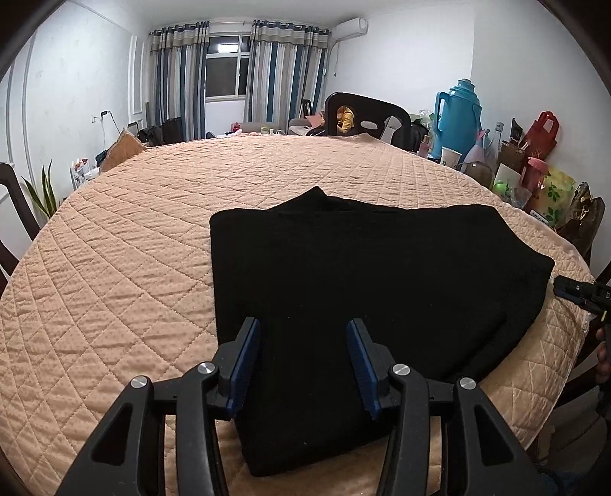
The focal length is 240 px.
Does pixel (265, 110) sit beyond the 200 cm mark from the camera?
yes
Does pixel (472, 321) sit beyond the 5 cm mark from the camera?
yes
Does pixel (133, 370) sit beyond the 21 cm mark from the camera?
no
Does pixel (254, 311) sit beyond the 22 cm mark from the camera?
no
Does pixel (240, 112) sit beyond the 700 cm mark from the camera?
no
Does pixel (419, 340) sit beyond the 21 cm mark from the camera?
no
